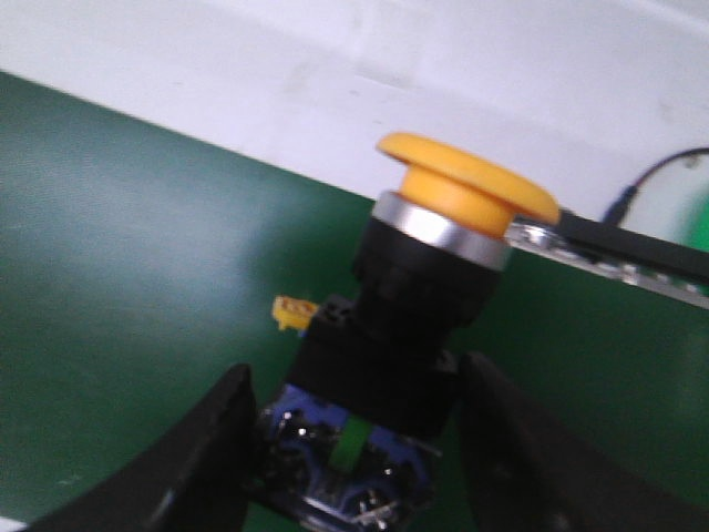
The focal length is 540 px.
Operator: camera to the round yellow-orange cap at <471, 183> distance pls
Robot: 10.0 centimetres
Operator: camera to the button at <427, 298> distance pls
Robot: 10.3 centimetres
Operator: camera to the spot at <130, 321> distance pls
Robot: 20.1 centimetres
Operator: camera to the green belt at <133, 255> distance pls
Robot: 20.1 centimetres
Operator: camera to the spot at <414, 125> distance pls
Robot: 28.1 centimetres
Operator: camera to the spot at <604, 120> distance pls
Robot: 29.2 centimetres
